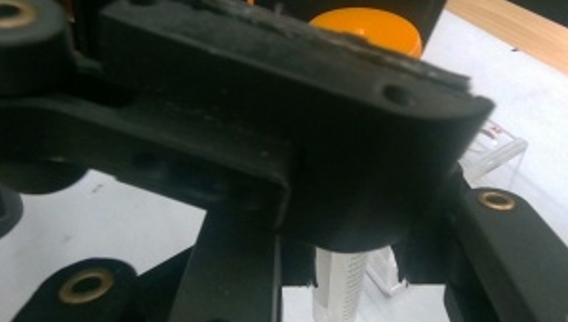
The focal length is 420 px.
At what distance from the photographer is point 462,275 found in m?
0.087

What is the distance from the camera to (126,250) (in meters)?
0.261

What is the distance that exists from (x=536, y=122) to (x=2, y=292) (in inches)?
14.38

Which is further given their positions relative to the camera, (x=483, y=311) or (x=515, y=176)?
(x=515, y=176)

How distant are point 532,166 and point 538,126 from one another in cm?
4.3

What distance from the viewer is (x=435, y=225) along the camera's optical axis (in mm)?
90

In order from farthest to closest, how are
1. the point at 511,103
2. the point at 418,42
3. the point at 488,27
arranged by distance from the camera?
the point at 488,27, the point at 511,103, the point at 418,42

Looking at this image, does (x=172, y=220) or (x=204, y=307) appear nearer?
(x=204, y=307)

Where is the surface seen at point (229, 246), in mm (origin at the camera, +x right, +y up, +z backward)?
(-9, -15, -72)

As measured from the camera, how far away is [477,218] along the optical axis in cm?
7.8

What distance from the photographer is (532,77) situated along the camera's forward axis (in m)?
0.328

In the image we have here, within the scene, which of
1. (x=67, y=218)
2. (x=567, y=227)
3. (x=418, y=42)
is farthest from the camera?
(x=67, y=218)

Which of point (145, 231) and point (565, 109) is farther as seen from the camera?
point (565, 109)

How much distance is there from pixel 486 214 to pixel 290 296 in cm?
16.7

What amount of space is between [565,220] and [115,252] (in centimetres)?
27.2

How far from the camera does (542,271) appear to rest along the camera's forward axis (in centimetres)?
6.3

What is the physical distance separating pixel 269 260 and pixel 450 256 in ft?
0.149

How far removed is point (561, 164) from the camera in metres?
0.264

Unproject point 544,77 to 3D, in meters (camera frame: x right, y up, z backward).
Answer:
(0.217, 0.070, -0.327)

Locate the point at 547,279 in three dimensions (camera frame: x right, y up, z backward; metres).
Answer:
(0.041, -0.018, -0.061)

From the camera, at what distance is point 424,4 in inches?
3.00

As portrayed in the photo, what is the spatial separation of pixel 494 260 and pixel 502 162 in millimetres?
134

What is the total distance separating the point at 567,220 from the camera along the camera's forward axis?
0.237m
